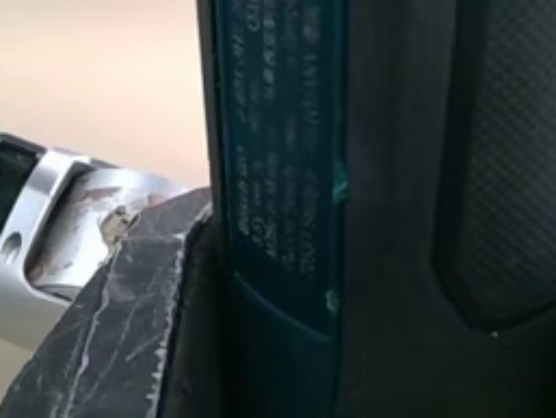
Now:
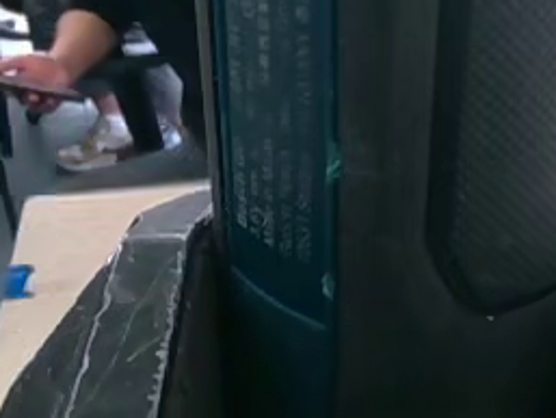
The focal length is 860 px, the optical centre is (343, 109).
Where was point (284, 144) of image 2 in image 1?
on the gripper
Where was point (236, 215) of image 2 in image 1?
on the gripper
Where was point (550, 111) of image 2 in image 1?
on the gripper
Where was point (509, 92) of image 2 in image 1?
on the gripper
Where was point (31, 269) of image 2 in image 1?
out of view
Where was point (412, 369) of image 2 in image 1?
on the gripper
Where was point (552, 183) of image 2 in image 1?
on the gripper
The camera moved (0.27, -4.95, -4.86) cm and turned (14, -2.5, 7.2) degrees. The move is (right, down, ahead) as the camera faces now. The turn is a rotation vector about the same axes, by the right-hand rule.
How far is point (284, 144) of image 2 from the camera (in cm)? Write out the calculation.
In image 1: it moves with the camera, so can't triangulate
Depth by eye: about 6.5 cm
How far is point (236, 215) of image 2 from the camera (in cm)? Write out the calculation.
In image 1: it moves with the camera, so can't triangulate
Depth by eye: about 7.2 cm
